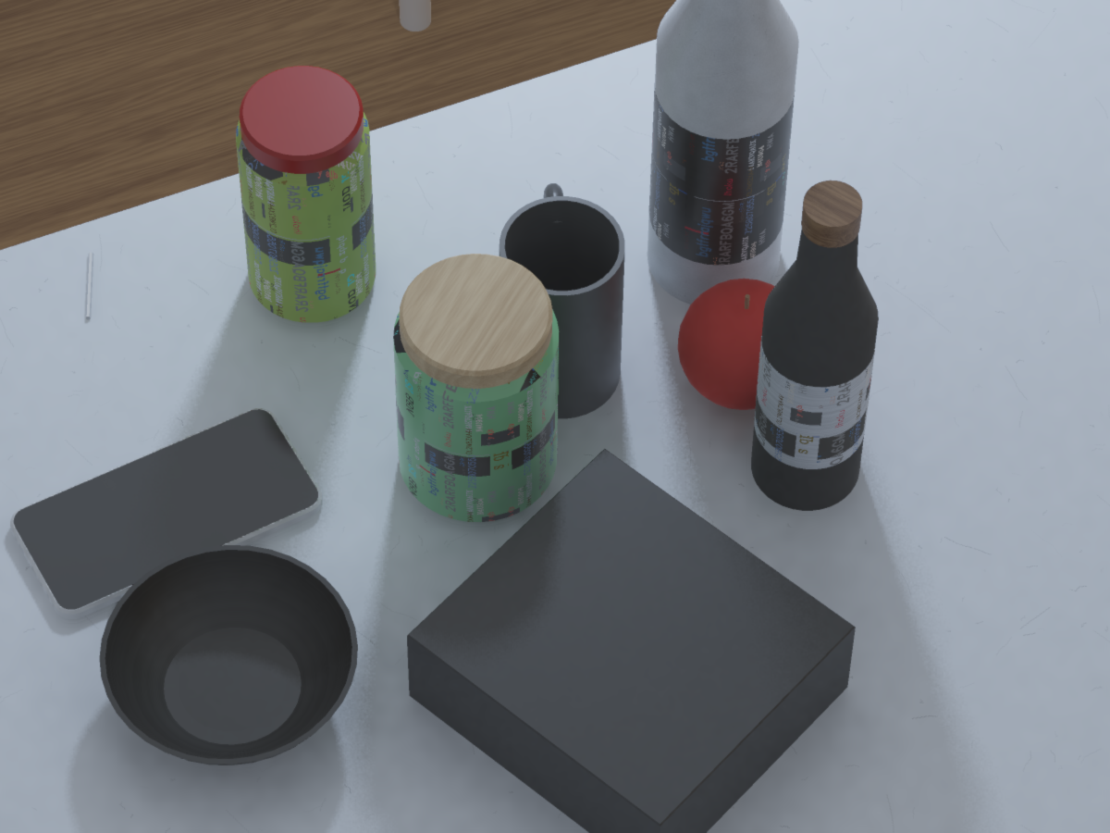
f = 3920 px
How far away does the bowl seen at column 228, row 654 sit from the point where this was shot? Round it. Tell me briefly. That's 208 centimeters.
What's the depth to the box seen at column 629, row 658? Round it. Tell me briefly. Its depth is about 201 centimeters.
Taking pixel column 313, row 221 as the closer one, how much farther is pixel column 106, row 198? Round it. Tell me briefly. It's 124 centimeters farther away.
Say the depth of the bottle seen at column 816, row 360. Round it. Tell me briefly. That's 203 centimeters.
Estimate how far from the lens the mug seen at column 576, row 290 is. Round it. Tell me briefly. Around 209 centimeters.
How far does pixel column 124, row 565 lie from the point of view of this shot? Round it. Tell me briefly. Depth: 211 centimeters.
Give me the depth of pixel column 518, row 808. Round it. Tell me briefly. Approximately 203 centimeters.
